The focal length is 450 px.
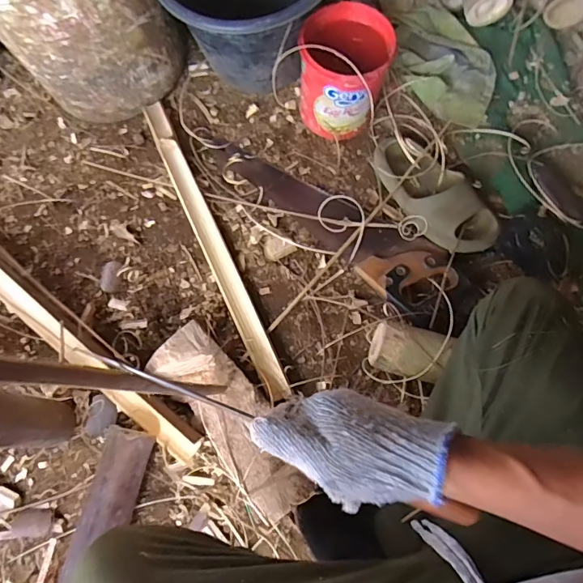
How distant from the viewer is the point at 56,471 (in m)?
0.67

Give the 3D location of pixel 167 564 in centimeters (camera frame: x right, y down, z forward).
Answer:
(-10.0, 21.9, 36.3)

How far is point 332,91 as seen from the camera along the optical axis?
2.243 ft

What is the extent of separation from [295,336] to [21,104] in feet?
2.25

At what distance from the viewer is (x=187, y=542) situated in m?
0.40

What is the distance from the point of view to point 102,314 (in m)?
0.72

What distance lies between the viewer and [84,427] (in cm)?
67.8

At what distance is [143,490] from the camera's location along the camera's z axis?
650 mm

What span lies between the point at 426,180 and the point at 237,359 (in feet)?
1.39

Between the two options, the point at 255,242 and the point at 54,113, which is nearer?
the point at 255,242

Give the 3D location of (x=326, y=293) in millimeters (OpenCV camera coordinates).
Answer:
(56, 3, 722)

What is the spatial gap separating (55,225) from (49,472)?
1.298 feet

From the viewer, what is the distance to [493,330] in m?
0.53

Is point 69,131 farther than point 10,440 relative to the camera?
Yes

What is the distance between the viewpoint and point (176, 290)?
2.404 ft

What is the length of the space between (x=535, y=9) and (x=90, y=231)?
865mm

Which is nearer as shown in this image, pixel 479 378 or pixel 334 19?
pixel 479 378

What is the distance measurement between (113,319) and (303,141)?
0.44m

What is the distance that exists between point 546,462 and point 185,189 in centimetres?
64.2

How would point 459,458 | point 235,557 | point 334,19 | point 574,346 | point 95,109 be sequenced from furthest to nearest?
point 95,109 > point 334,19 > point 574,346 > point 235,557 > point 459,458

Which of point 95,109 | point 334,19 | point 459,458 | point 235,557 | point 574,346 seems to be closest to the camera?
point 459,458

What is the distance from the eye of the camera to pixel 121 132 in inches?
32.14

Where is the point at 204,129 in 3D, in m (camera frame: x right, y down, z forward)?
(-0.157, -0.291, 0.813)
